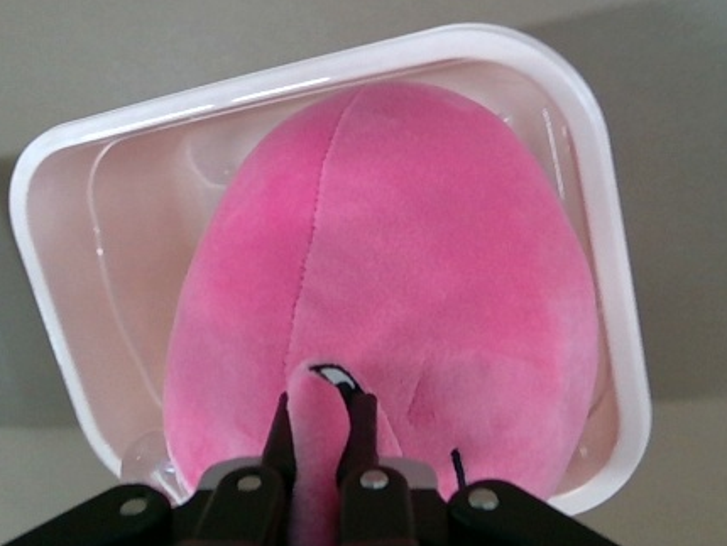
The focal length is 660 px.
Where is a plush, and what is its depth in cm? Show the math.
Position in the image: (391, 242)
Edges: (164, 414), (576, 237)
Size in pixels = √((576 - 164)² + (414 - 237)²) = 448 px
Actual size ≈ 13.7 cm
Depth = focal length × actual size / size in pixels = 660 × 13.7 / 448 = 20.2 cm
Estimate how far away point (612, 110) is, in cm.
39.0
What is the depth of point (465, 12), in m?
0.404
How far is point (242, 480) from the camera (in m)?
0.118
